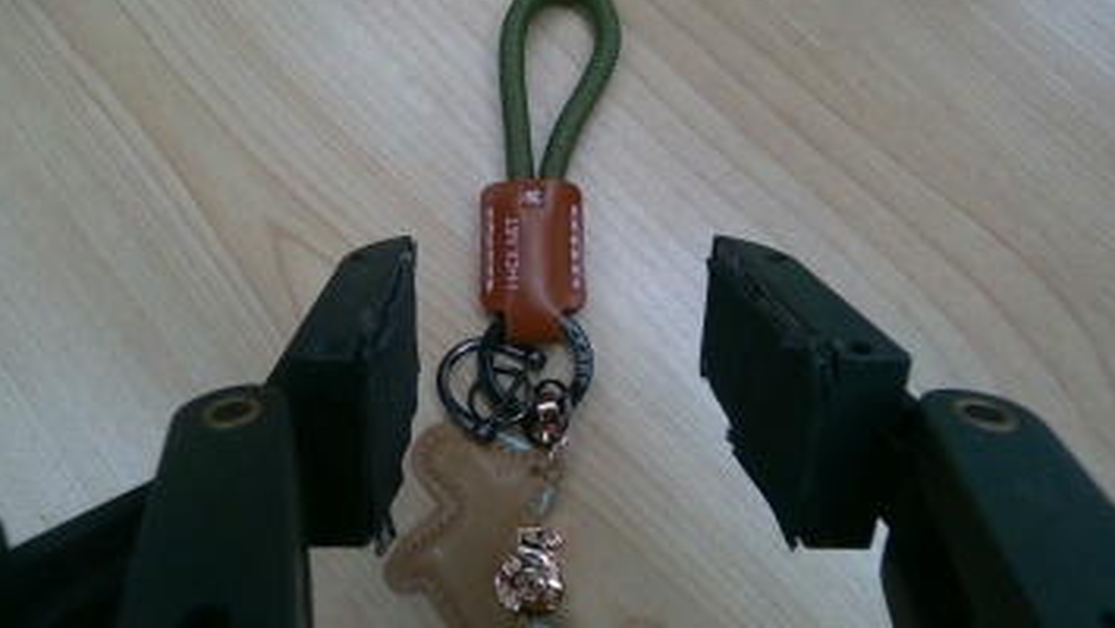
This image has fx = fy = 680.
How long is the tan leather charm near (532, 208), as best you can tell? Answer in cm. Tell me briefly.

It measures roughly 4.0 cm.

is the tan leather charm near (532, 208) over 5 cm wide
Write 1 for yes and 0 for no.

0

depth of the tan leather charm near (532, 208)
Answer in cm. Tell me briefly.

16.6 cm, roughly.

